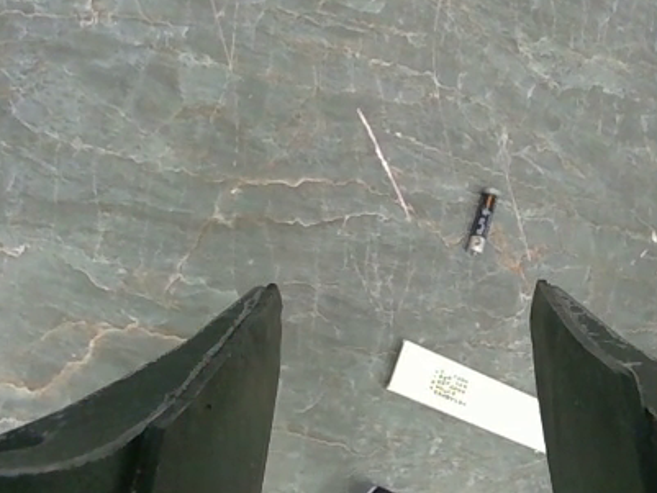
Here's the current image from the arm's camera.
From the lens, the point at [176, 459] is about 86 millimetres away.
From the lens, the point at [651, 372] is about 95 millimetres away.
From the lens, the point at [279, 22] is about 387 millimetres away.
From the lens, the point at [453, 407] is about 401 millimetres away.
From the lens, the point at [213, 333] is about 122 millimetres away.
